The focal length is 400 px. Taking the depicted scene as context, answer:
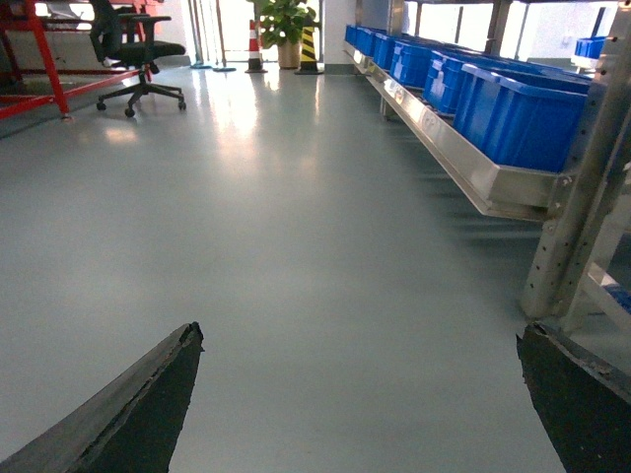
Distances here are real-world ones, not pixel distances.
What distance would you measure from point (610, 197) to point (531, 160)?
0.163 meters

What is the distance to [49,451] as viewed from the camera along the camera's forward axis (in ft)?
0.197

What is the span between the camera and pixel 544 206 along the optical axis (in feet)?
2.679

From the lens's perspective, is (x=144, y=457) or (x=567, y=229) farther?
(x=567, y=229)

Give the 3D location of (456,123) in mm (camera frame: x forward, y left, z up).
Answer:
(1062, -365, 329)

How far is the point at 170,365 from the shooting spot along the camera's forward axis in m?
0.081

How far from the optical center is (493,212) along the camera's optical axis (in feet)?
2.759

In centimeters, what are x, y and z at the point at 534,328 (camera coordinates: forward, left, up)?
(9.7, -5.3, -2.1)

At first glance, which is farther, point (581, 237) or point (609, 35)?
point (581, 237)

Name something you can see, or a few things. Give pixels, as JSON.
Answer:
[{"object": "yellow-and-black striped post", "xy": [308, 44]}, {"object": "green potted plant", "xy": [287, 24]}]

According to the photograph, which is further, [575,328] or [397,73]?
[397,73]

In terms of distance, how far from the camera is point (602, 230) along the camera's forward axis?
0.737m

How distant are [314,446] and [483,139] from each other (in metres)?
0.732

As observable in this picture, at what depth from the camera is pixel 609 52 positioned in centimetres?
65.4

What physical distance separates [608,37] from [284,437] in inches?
34.90

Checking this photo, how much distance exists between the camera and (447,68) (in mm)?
1199

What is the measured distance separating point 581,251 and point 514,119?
0.302m

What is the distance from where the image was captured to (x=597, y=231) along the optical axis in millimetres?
748
